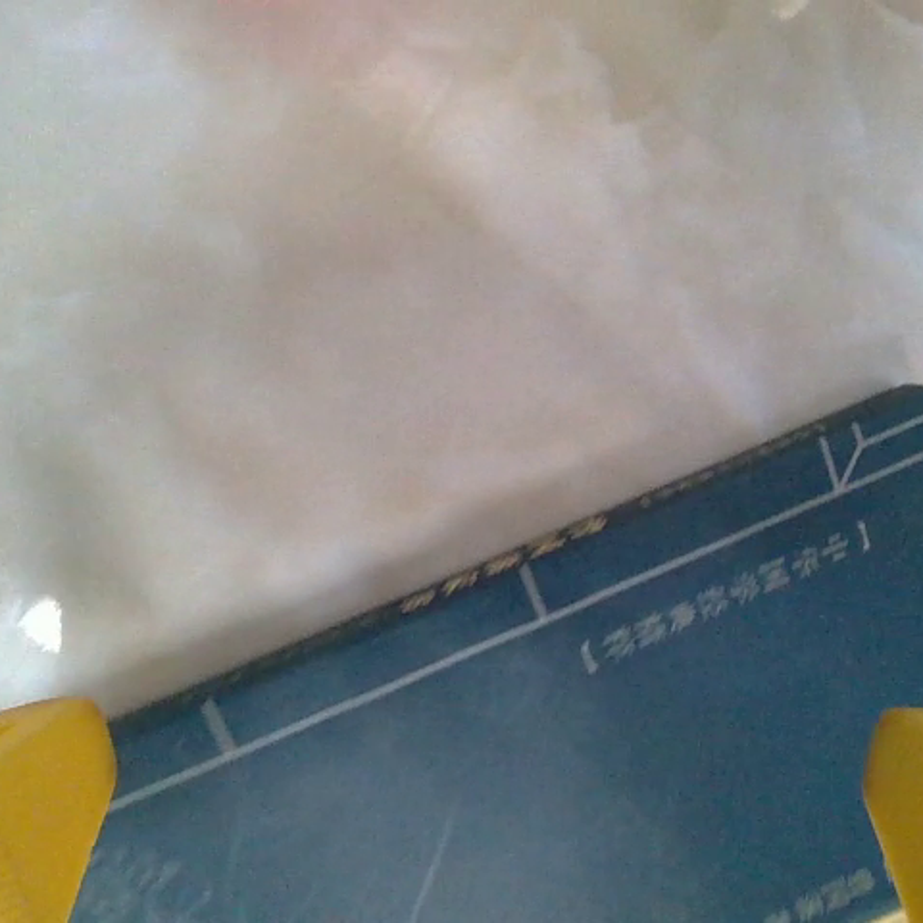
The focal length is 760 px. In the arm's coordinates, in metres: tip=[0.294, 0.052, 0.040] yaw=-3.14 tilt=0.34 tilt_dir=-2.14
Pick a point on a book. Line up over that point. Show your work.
Book: pixel (648, 712)
Spot straight below the gripper: (462, 675)
Gap right in the image ~ 0.029 m
Gap up in the image ~ -0.007 m
Image right, in the arm's axes = (cos(yaw), sin(yaw)) = (cos(-3.14), sin(-3.14)) = (-1.000, -0.002)
Image up, in the arm's axes = (-sin(yaw), cos(yaw)) = (0.002, -1.000)
Move = gap right * image right + gap up * image up = 0.029 * (-1.000, -0.002) + (-0.007) * (0.002, -1.000) = (-0.029, 0.007) m
New position = tip + move = (0.294, 0.052) + (-0.029, 0.007) = (0.265, 0.059) m
Distance to move = sqrt((-0.029)**2 + 0.007**2) = 0.030 m
Lined up to begin with (within 0.02 m)? 0.030 >= 0.02, so no
